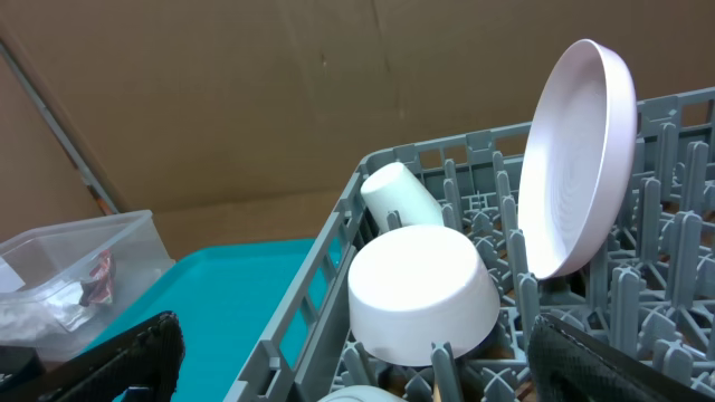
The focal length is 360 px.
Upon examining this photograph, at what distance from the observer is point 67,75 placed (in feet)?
2.573

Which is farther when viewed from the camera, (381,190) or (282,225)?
(282,225)

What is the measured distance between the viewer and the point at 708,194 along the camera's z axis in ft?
1.115

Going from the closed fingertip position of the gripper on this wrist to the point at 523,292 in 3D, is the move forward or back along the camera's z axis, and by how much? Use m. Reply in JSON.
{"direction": "forward", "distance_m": 0.125}

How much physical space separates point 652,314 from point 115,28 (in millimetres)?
881

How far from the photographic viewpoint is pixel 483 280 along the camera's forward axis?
9.83 inches

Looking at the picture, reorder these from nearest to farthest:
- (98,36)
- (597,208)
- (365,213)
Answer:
(597,208) → (365,213) → (98,36)

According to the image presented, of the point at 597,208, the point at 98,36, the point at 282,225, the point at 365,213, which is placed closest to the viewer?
the point at 597,208

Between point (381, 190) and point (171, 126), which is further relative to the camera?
point (171, 126)

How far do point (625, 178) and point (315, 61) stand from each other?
48.9 centimetres

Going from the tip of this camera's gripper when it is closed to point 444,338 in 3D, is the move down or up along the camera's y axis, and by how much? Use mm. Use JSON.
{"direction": "down", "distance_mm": 55}

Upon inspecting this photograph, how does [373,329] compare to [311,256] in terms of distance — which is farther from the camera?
[311,256]

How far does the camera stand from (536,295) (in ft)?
0.716

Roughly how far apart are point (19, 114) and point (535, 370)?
1.187 m

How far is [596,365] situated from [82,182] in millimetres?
1217

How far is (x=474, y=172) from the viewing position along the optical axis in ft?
1.533

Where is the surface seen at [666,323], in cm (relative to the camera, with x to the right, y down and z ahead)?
(20.3, 8.0, 23.3)

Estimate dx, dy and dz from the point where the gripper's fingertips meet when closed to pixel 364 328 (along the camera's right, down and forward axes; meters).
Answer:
(0.007, 0.056, 0.160)

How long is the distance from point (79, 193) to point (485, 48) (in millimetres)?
1069

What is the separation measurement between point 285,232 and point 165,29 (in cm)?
42.7

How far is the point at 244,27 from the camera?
1.954ft

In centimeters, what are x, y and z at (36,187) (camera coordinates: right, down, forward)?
(-79.3, -3.1, 89.4)

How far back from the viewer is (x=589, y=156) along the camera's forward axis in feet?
0.896

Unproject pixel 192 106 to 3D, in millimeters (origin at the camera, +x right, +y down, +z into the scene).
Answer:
(-320, -184, 714)

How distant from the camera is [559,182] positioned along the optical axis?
320mm

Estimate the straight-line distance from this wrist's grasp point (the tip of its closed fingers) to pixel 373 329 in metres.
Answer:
0.163

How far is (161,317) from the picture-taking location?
0.288 ft
